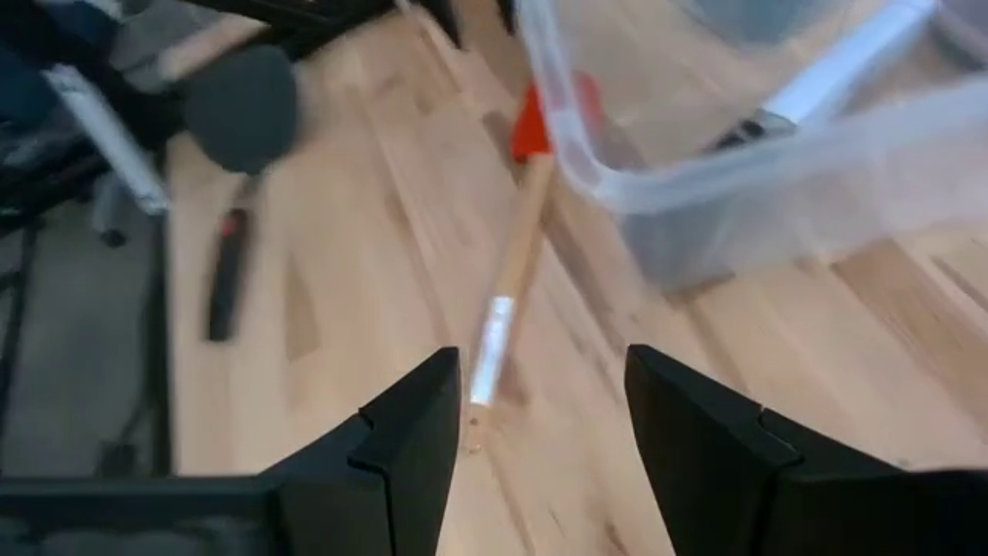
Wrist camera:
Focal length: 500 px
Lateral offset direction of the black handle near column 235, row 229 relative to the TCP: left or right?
Left.
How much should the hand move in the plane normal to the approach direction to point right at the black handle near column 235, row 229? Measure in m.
Move the gripper 0.244 m left and 0.057 m down.
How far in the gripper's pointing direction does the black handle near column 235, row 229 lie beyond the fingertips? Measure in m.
0.323 m along the approach axis.
